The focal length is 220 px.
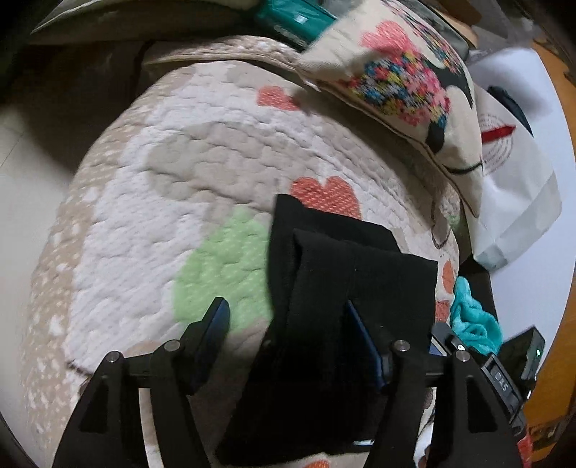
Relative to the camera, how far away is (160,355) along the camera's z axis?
0.066m

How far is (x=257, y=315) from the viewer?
13.7 centimetres

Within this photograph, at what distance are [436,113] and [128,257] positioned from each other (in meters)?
0.321

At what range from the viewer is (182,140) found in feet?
0.453

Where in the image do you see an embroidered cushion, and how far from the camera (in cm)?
(403,76), 16.0 cm

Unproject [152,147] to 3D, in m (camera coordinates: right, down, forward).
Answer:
(-0.096, -0.068, 0.127)

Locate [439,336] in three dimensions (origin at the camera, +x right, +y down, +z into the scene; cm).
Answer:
(13.7, 8.5, 15.2)

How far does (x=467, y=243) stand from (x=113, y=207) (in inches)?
26.95

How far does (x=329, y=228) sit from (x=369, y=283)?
5.6 centimetres

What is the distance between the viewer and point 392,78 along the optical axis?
16.3cm

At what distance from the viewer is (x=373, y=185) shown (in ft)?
0.836

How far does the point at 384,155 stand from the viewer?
26.3 centimetres

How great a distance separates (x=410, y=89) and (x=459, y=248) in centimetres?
47.9

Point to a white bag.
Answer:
[515,187]

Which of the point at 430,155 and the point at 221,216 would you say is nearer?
the point at 221,216

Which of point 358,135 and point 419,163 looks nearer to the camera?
point 358,135

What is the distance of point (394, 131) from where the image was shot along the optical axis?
0.719 feet

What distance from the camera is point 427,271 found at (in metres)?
0.180

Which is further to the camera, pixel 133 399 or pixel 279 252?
pixel 279 252
